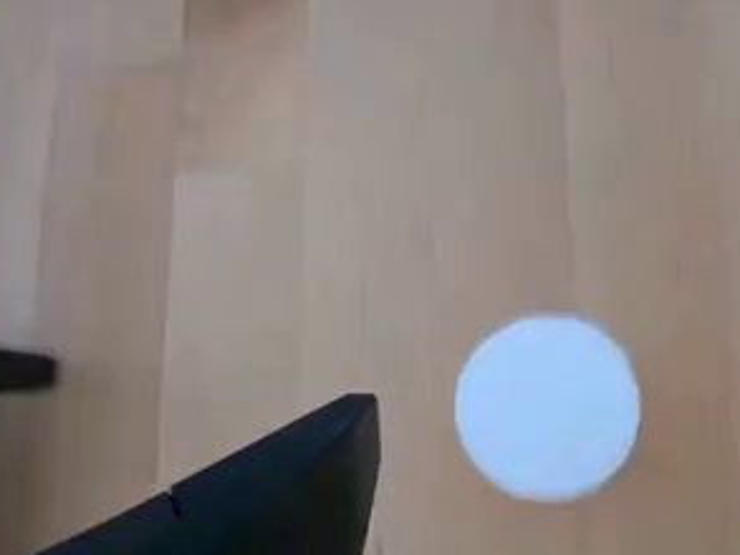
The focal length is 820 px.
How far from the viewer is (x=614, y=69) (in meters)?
0.282

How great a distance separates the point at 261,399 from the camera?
28.4 centimetres

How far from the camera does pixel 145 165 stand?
1.047 feet

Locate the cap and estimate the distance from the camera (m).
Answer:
(549, 404), 0.192 m

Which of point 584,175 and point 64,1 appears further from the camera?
point 64,1

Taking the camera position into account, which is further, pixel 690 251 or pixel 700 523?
pixel 690 251

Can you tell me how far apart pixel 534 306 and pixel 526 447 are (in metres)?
0.085

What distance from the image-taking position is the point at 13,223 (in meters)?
0.326

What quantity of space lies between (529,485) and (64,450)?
175 mm

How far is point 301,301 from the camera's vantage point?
0.290 meters

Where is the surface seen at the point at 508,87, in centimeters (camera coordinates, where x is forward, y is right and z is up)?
(29.1, 5.0, 6.8)

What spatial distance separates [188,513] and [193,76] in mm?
270

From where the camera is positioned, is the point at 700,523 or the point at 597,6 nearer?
the point at 700,523

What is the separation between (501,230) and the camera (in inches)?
10.93

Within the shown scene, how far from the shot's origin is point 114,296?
1.010ft

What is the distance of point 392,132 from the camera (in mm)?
298

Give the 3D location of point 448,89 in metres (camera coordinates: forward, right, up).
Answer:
(0.296, 0.029, 0.068)

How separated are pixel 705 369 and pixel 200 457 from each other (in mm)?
168
